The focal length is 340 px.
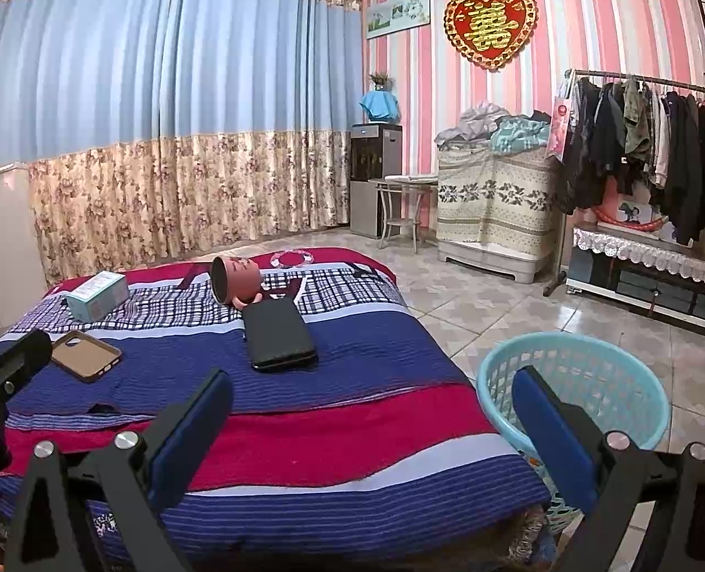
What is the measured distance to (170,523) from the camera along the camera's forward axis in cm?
18.3

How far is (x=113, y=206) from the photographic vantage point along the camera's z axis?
197.5 cm

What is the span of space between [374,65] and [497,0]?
4.669 ft

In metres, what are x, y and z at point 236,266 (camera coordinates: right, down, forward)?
(-0.183, -0.030, 0.517)

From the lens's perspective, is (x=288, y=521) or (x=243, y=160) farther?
(x=243, y=160)

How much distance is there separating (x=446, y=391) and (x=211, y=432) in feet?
0.94

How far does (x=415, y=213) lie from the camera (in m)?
2.85

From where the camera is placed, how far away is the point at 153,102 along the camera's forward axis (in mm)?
1914

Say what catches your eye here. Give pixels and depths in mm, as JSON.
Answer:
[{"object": "brown phone case", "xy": [85, 355], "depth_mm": 374}, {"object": "tipped pink mug", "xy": [235, 280], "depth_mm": 509}, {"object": "striped bed", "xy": [314, 454], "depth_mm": 266}, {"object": "small teal box", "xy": [95, 295], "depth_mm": 455}, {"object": "black wallet-like case", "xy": [278, 336], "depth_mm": 421}, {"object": "light-blue plastic basket", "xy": [576, 382], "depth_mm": 420}]

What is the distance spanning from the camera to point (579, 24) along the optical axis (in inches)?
56.00

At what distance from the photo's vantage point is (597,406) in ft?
1.28

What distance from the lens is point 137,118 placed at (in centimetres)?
187.4

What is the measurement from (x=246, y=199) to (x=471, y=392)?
2703 millimetres

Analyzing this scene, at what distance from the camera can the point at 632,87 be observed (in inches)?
42.12

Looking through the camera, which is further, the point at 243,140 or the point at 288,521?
the point at 243,140

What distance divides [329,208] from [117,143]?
6.605 feet

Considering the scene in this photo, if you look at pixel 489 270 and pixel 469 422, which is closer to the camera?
pixel 469 422

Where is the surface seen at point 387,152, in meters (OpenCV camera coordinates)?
(0.304, -1.171, 2.827)
